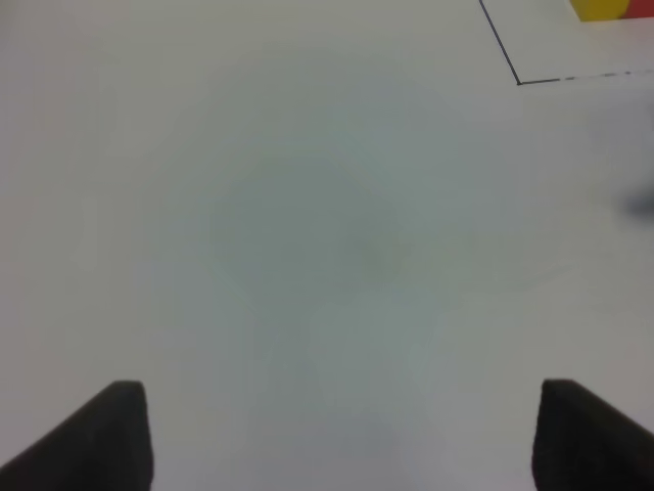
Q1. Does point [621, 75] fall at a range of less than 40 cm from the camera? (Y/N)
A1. N.

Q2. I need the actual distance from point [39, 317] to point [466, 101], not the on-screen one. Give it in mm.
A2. 357 mm.

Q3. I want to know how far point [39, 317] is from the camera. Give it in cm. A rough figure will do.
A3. 39 cm.

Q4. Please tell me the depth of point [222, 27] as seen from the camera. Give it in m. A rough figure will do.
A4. 0.58 m.

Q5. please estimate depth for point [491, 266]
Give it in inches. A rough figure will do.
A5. 16 in.

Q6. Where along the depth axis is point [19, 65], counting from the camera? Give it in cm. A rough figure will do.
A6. 54 cm.

